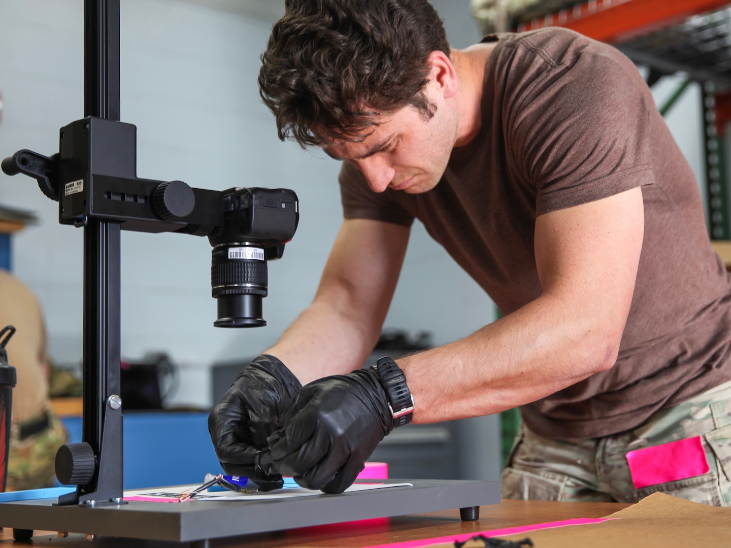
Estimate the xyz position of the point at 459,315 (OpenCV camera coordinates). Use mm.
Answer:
(456, 204, 3767)

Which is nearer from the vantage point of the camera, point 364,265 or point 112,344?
point 112,344

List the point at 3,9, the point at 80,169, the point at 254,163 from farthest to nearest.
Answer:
the point at 254,163
the point at 3,9
the point at 80,169

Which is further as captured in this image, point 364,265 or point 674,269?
point 364,265

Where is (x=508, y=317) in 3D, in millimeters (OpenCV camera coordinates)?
(154, 47, 832)

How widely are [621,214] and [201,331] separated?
10.4 ft

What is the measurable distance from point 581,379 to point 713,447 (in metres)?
0.31

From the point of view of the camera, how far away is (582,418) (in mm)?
1129

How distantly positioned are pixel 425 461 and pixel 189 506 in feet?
8.99

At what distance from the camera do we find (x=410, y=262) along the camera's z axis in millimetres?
4091

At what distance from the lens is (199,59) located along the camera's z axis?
13.3ft

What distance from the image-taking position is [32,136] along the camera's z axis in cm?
348

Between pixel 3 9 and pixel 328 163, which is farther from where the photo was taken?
pixel 328 163

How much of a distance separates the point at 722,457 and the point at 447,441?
2367 mm

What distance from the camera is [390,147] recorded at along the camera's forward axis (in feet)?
3.28

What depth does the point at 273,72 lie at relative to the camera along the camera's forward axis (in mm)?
945

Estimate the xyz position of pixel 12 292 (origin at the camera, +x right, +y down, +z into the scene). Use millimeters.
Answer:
(-1034, 54, 2266)

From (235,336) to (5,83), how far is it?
5.15 ft

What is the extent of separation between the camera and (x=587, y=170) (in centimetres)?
87

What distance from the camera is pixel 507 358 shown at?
2.61 feet

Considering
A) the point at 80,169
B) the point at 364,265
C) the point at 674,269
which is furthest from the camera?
the point at 364,265

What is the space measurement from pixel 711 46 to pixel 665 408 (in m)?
1.14

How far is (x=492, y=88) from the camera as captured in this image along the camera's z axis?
1.07m
